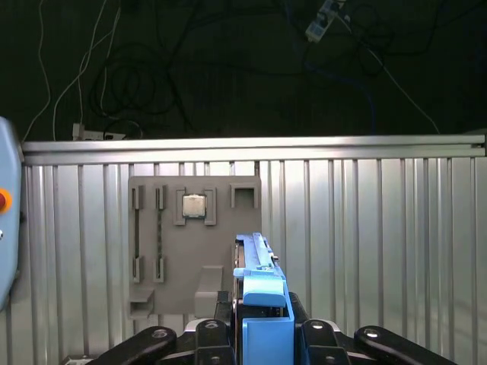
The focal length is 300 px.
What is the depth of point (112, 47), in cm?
127.1
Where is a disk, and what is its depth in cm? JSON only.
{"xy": [263, 292], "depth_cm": 12.6}
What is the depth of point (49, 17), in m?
1.264
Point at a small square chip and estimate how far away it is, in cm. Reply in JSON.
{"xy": [194, 205], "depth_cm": 45.5}
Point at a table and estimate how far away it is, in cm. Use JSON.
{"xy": [365, 243], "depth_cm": 48.5}
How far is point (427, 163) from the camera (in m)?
0.489
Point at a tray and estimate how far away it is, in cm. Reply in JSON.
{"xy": [189, 251], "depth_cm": 46.7}
